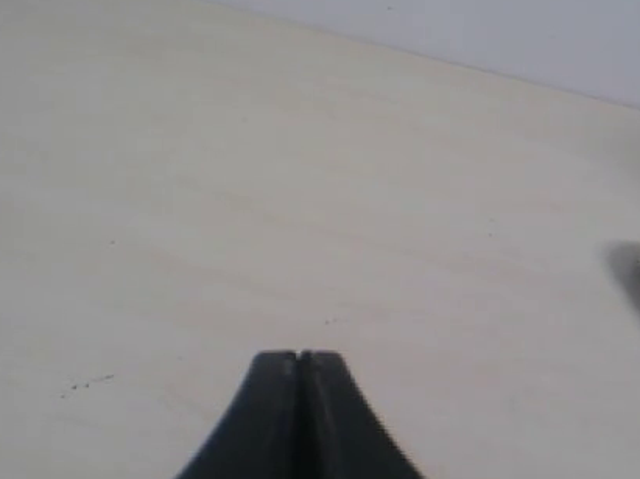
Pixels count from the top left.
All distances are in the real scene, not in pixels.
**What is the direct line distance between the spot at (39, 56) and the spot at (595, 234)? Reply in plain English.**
~16.0 inches

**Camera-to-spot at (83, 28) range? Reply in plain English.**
Looks like 23.4 inches.

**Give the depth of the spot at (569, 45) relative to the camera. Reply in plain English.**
About 27.1 inches from the camera.

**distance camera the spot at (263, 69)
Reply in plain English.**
I'd say 24.3 inches.

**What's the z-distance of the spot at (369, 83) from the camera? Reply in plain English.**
That's 25.1 inches.

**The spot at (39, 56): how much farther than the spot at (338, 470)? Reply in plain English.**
Depth difference is 18.0 inches.

